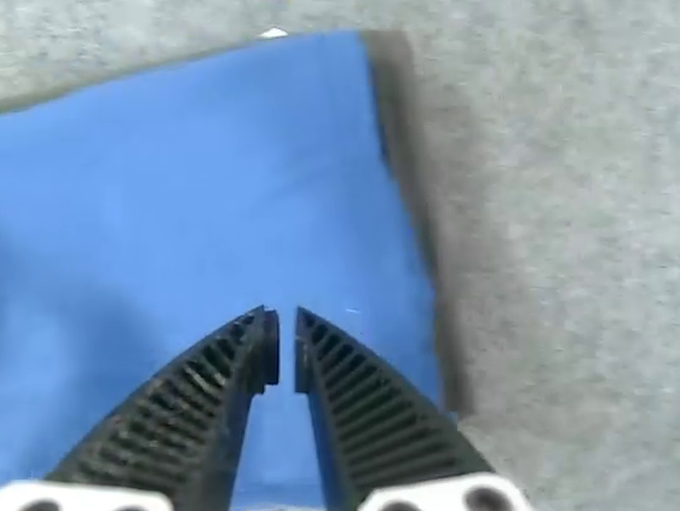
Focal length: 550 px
more distant: the spot at pixel (404, 454) or the spot at pixel (282, 160):
spot at pixel (282, 160)
depth of the spot at pixel (501, 486) (cm):
8
the spot at pixel (422, 421) distance from lens (cm):
10
the spot at pixel (655, 488) range from camera (cm):
27
